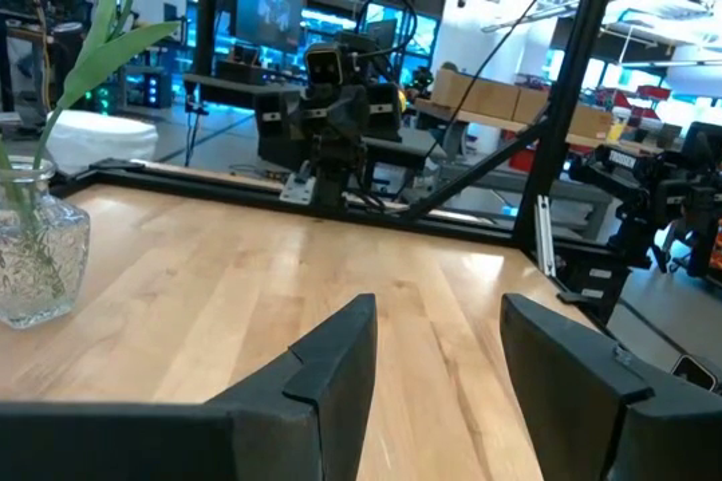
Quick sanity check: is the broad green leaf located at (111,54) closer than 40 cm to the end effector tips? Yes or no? Yes.
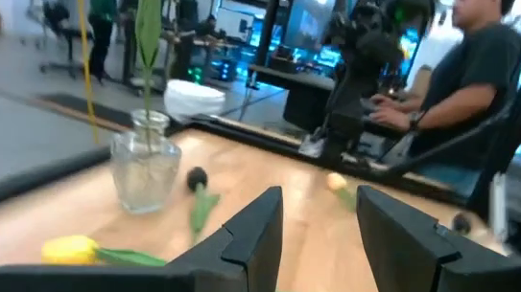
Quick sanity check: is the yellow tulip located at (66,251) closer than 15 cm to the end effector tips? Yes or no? No.
